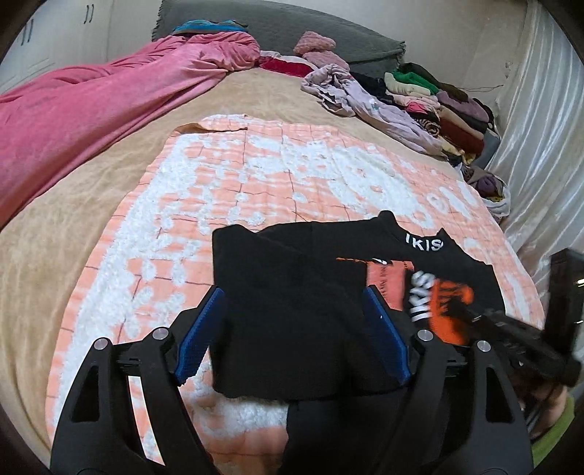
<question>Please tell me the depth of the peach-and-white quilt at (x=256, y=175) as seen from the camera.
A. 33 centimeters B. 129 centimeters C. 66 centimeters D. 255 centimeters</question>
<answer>A</answer>
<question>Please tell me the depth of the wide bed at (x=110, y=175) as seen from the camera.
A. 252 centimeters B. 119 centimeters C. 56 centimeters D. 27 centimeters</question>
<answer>D</answer>
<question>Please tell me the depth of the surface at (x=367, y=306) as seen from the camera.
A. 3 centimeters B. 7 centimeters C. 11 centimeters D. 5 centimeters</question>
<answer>C</answer>
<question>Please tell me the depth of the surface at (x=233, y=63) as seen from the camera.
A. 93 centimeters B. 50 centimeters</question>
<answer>A</answer>
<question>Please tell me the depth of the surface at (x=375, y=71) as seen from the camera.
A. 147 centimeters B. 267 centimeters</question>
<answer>A</answer>
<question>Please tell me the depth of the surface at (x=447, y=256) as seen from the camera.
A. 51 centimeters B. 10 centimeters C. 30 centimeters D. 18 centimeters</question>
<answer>C</answer>
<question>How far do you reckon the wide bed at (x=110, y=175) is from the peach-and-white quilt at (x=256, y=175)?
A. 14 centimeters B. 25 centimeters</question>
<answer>B</answer>
